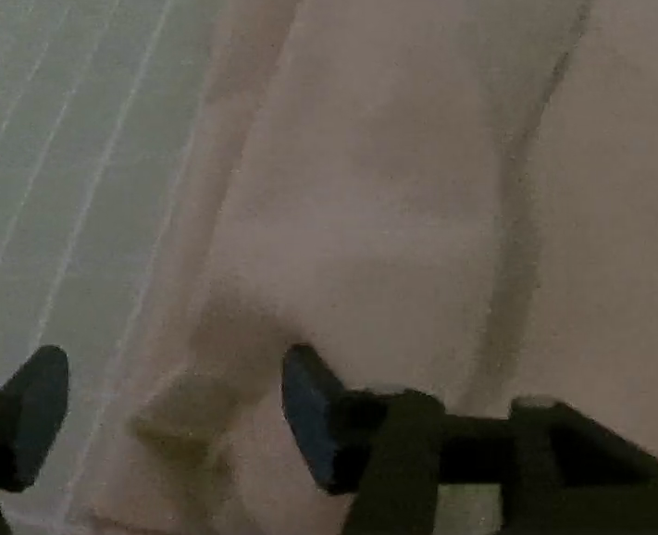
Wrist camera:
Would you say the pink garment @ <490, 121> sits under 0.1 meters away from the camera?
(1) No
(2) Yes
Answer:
1
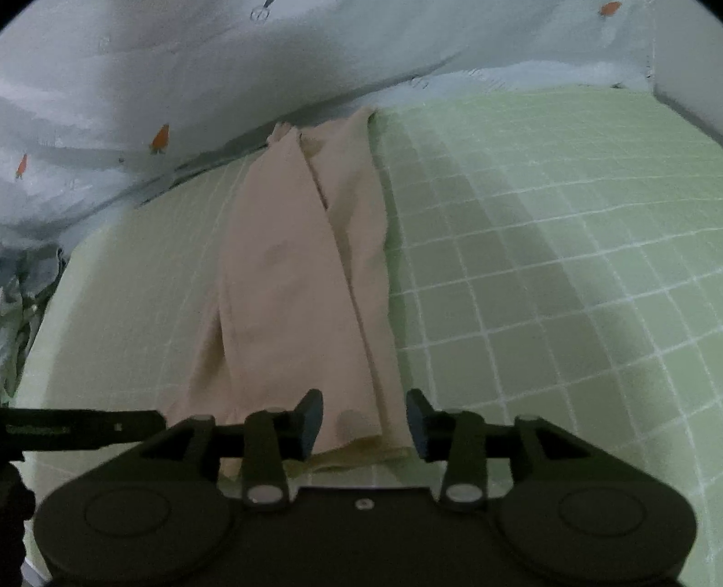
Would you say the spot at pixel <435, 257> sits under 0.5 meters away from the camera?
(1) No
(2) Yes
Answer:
2
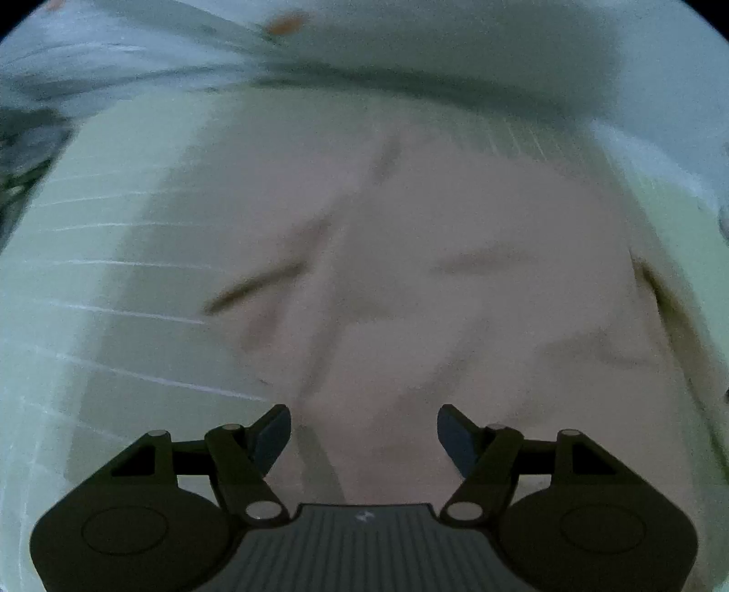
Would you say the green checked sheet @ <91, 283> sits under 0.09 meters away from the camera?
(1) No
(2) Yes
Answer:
1
